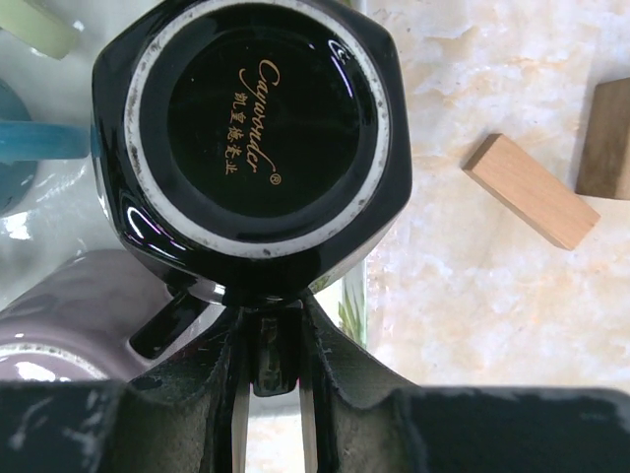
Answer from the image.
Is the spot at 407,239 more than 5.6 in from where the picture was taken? yes
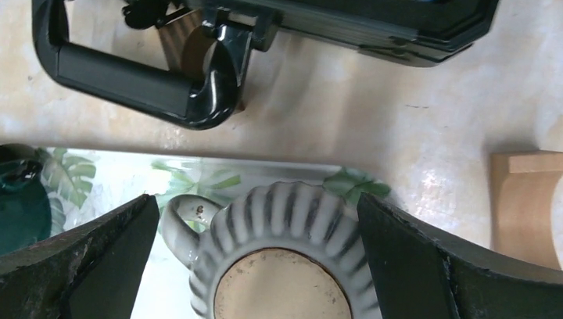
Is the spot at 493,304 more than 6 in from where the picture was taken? no
